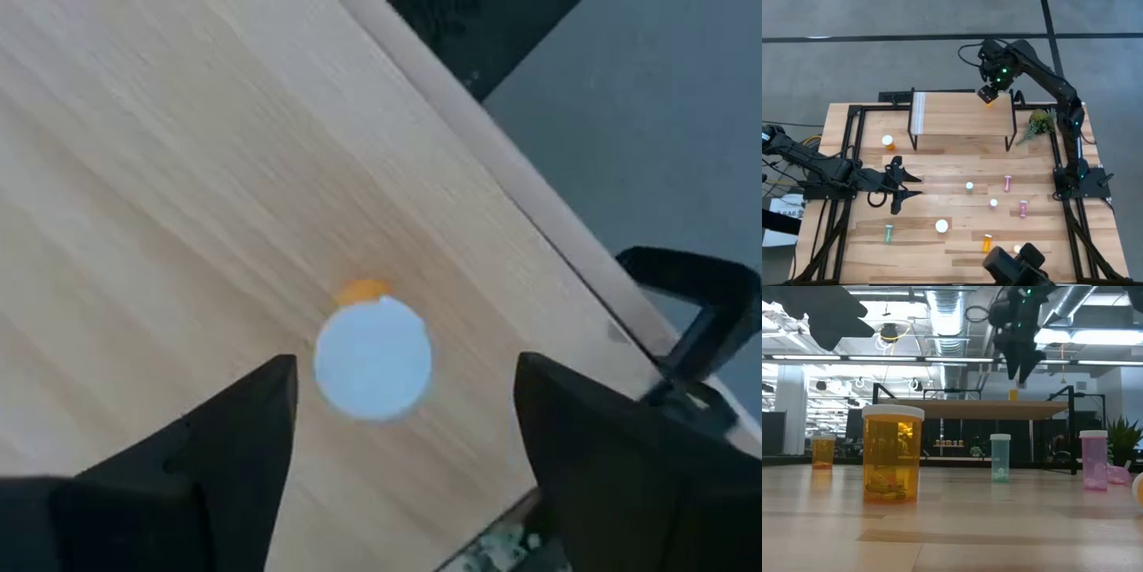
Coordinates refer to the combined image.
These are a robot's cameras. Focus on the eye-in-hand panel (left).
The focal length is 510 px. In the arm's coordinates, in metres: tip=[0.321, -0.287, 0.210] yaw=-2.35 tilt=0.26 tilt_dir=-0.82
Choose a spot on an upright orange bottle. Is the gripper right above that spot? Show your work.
Upright orange bottle: at (373, 353)
Where the gripper would land: (409, 373)
Gap right in the picture ≈ -0.008 m
Gap up in the picture ≈ 0.005 m
Picture right, in the arm's axes = (cos(yaw), sin(yaw)) = (cos(-2.35), sin(-2.35)) = (-0.703, -0.711)
Picture up, in the arm's axes = (-sin(yaw), cos(yaw)) = (0.711, -0.703)
Move = gap right × picture right + gap up × picture up = -0.008 × (-0.703, -0.711) + 0.005 × (0.711, -0.703) = (0.009, 0.002) m
New position = tip + move = (0.321, -0.287) + (0.009, 0.002) = (0.330, -0.285) m
Distance to move = √(0.009² + 0.002²) = 0.009 m
Lined up (within 0.02 m)? 0.009 < 0.02, so yes
